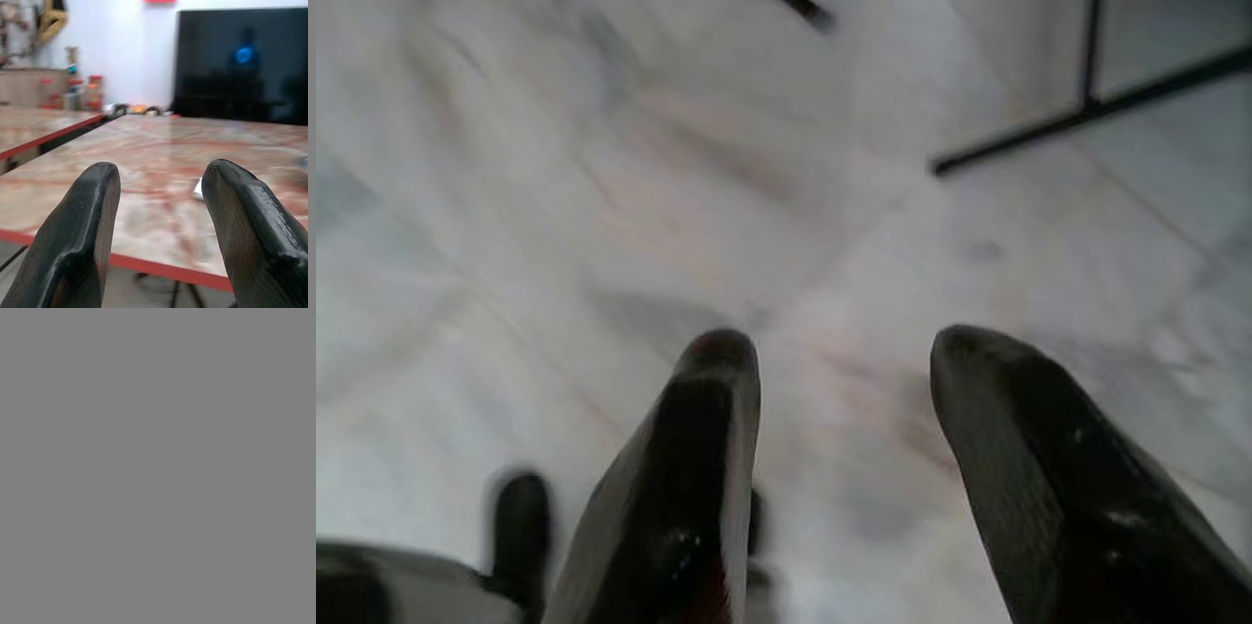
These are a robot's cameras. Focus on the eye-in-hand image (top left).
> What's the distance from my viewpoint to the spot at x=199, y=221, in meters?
Around 0.351 m.
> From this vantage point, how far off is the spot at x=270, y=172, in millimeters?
528 mm.
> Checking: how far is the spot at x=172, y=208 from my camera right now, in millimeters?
The camera is 380 mm from the spot at x=172, y=208.
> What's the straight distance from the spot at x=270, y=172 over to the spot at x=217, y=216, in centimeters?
Roughly 48.6 cm.
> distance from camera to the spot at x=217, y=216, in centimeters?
The depth is 9.0 cm.
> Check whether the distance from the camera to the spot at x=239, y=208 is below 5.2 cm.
No
